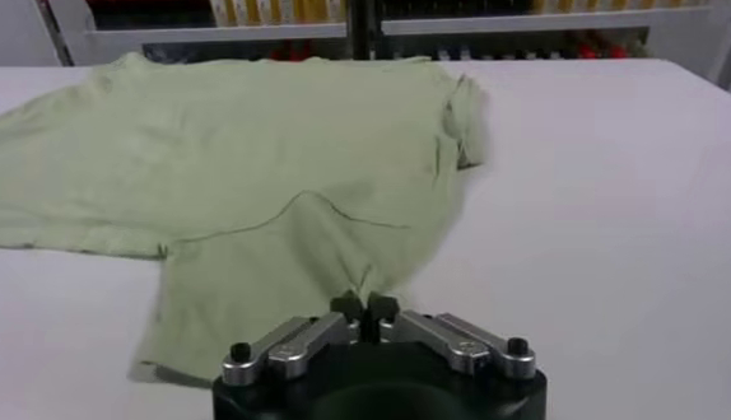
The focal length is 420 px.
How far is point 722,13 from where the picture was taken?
116.1 cm

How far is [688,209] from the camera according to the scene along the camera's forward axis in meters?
0.280

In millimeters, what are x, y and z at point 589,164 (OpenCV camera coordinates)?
(171, -35, 327)

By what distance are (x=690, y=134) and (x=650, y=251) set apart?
18.0 cm

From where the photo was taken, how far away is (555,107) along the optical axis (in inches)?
16.01

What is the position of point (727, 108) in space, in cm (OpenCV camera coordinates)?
(33.8, -9.4, 40.1)

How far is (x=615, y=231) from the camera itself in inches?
10.44

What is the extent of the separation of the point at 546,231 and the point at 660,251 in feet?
0.206

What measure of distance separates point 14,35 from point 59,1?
1.120 metres

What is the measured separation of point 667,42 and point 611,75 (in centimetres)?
104.5

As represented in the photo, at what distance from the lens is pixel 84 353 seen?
8.19 inches

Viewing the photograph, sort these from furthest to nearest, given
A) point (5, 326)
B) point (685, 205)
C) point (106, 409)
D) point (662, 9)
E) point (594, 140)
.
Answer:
point (662, 9), point (594, 140), point (685, 205), point (5, 326), point (106, 409)

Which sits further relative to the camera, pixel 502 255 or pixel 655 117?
pixel 655 117

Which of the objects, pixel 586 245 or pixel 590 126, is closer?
pixel 586 245

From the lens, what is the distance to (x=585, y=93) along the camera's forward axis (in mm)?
433

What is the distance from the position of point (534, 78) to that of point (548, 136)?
13.8 centimetres

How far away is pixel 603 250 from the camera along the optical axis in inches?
9.94

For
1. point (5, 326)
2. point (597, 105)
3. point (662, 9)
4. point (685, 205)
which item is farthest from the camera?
point (662, 9)

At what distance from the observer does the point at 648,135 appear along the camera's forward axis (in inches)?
14.26

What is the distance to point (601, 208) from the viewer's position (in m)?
0.283

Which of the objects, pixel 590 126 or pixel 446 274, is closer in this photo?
pixel 446 274

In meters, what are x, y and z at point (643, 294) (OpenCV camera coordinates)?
(0.148, 0.045, 0.226)

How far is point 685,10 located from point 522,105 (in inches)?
44.28
